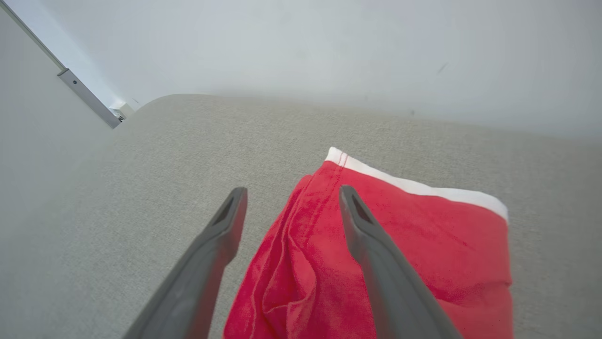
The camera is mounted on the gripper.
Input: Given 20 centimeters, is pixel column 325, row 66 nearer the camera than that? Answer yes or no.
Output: no
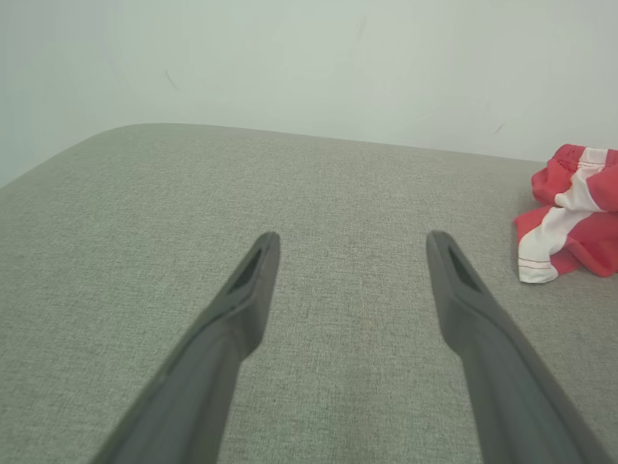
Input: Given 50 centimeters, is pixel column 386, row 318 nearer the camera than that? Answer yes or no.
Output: yes
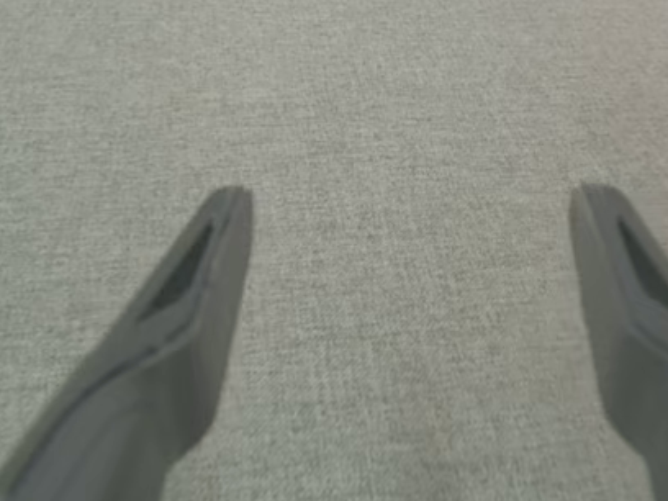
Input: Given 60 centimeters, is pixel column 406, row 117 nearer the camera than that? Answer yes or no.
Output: yes
